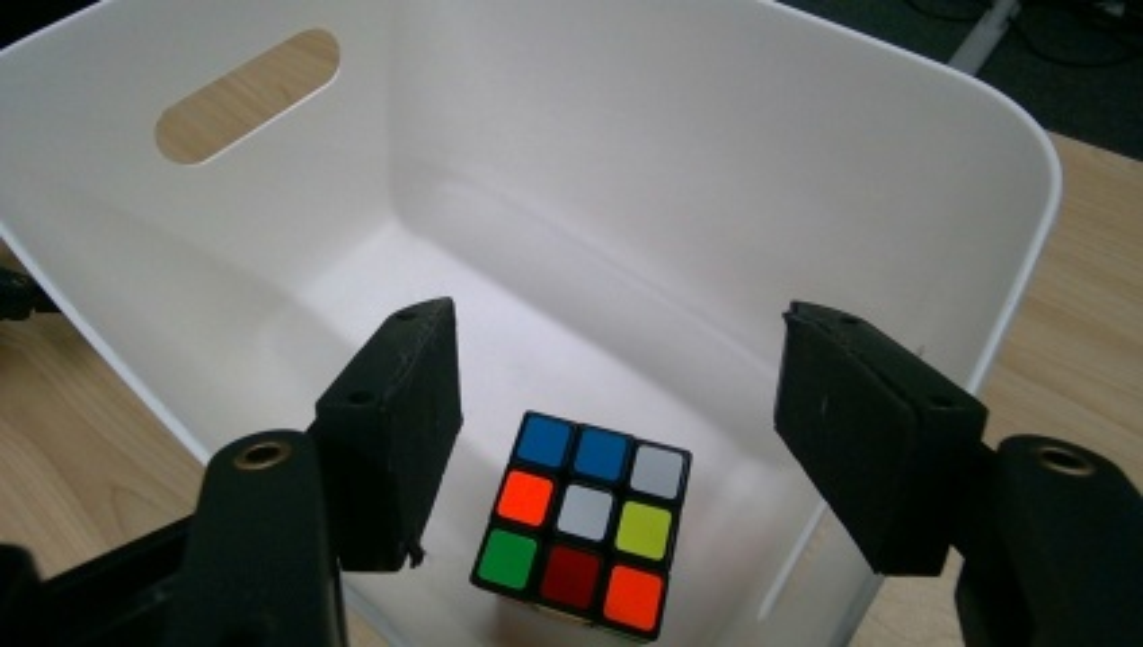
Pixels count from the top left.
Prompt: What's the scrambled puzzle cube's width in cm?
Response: 5.5 cm.

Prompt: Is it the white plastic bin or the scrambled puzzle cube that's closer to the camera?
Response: The scrambled puzzle cube.

